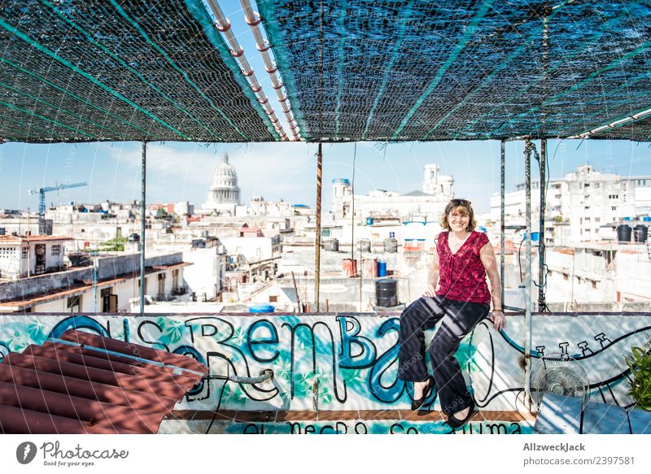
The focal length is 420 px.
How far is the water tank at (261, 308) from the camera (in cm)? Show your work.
Edge pixels: (248, 308), (275, 308)
Real size ≈ 34.1 cm
Apparent size = 275 - 248 = 27 px
Distance from the camera = focal length × real size / apparent size = 420 × 34.1 / 27 = 530.4 cm
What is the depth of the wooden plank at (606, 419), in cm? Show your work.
Edge pixels: (582, 417), (628, 417)
Real size ≈ 31.0 cm
Apparent size = 628 - 582 = 46 px
Distance from the camera = focal length × real size / apparent size = 420 × 31.0 / 46 = 283.0 cm
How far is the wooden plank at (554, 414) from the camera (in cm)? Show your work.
Edge pixels: (537, 413), (581, 413)
Real size ≈ 31.9 cm
Apparent size = 581 - 537 = 44 px
Distance from the camera = focal length × real size / apparent size = 420 × 31.9 / 44 = 304.5 cm
